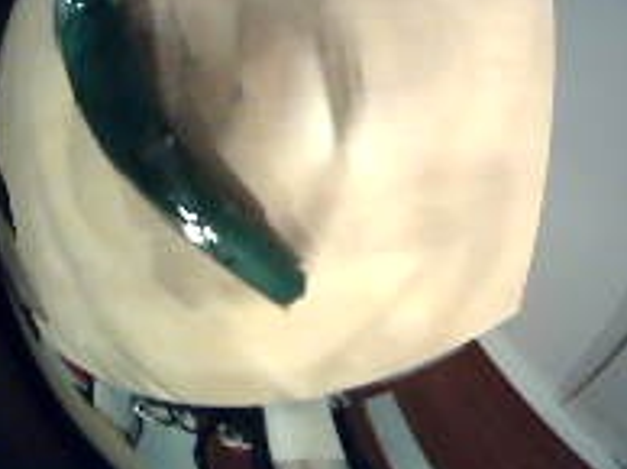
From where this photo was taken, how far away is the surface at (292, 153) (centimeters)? 13.5
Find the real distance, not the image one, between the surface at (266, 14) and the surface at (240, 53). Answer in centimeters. 2.3
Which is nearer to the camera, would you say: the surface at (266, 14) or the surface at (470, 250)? surface at (266, 14)
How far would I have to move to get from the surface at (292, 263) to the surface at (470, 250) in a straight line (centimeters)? 14.8
